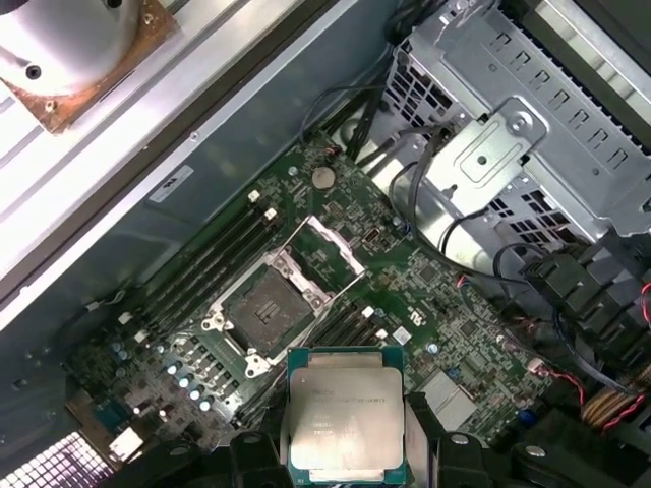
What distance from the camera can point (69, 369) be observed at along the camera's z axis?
0.34 meters

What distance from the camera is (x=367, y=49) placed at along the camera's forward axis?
30.8 centimetres

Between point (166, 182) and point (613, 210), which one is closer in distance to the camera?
point (166, 182)

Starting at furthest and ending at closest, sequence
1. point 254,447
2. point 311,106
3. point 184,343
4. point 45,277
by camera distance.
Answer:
point 184,343 → point 311,106 → point 45,277 → point 254,447

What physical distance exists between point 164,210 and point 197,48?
0.20 meters

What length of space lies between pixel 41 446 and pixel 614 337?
0.40 meters

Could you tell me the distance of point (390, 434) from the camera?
0.15 m

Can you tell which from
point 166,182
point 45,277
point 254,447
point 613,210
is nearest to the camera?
point 254,447

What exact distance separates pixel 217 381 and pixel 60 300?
0.14 meters

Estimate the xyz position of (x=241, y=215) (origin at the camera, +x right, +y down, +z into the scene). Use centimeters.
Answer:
(-7.1, -2.9, 34.8)

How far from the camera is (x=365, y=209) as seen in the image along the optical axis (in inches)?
13.94

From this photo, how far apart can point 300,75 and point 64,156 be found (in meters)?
0.26

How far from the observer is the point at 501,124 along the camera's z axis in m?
0.28

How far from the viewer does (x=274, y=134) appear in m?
0.31

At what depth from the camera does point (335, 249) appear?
35.1 cm

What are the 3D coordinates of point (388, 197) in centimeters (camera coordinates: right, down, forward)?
(5.6, -4.4, 35.4)

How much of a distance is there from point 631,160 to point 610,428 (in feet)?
0.63

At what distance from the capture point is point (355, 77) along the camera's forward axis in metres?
0.35

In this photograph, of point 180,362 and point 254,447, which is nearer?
point 254,447

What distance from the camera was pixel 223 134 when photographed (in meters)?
0.24

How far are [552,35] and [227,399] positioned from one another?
37.4cm

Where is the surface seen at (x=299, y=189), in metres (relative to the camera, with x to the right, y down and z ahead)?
(-0.021, -0.051, 0.354)

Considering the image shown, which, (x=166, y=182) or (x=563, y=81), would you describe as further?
(x=563, y=81)
